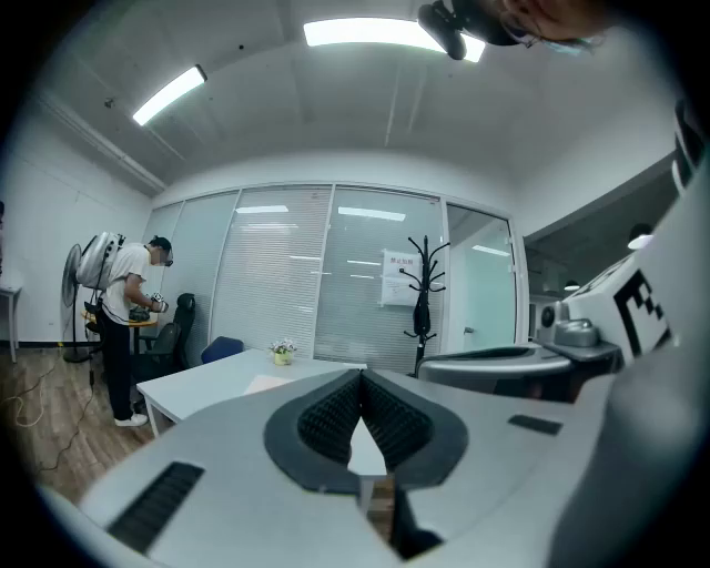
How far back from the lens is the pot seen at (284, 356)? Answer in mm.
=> About 1032 millimeters.
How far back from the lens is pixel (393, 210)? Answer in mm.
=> About 1464 millimeters.
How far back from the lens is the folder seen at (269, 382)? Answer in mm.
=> About 654 millimeters.
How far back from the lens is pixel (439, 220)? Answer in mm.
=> About 1446 millimeters.
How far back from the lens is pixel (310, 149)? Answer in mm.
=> About 1598 millimeters.
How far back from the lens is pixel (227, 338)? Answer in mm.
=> About 1206 millimeters.
